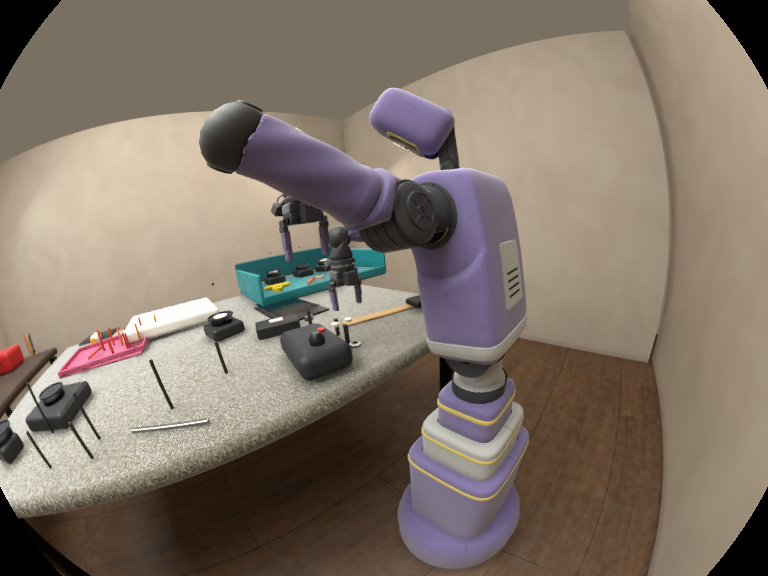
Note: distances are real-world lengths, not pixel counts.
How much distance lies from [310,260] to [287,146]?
68.86 inches

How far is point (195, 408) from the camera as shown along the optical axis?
442 millimetres

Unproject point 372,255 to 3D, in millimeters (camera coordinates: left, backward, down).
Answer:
(78, -1766, -221)

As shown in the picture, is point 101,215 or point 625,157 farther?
point 101,215

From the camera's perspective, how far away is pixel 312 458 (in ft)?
3.543

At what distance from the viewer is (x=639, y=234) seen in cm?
116.8

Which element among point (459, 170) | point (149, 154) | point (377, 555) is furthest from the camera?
point (149, 154)

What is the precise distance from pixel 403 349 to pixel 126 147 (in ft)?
10.025

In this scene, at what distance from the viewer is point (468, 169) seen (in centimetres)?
35.2

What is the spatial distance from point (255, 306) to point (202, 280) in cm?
151.1

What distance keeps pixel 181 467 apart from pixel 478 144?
2.551 m

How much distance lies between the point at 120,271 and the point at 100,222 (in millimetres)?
536

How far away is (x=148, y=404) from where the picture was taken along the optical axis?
1.388 ft

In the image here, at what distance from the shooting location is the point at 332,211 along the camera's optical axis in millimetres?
289

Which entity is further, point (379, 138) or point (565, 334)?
point (379, 138)

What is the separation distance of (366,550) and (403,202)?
1093 millimetres

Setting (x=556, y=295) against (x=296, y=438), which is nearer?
(x=296, y=438)

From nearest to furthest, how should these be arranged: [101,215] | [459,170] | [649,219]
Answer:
[459,170] < [649,219] < [101,215]

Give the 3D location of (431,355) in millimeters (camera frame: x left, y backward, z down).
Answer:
(-382, -2028, 543)

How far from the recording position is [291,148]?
22.9 cm

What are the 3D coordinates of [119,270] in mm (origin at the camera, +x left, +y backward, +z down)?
(2501, -1551, -165)

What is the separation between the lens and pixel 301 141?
23.3 centimetres

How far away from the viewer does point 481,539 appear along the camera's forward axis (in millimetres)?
469
